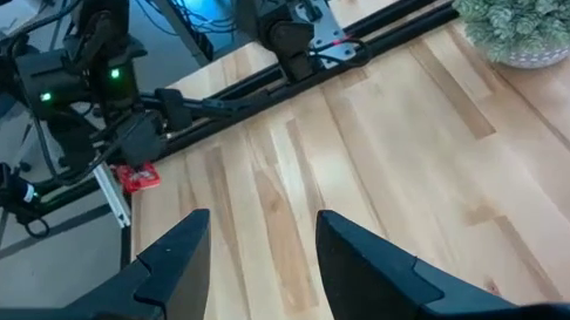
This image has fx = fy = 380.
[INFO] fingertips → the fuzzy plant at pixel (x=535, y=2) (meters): 0.449
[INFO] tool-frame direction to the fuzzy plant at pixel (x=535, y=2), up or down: up
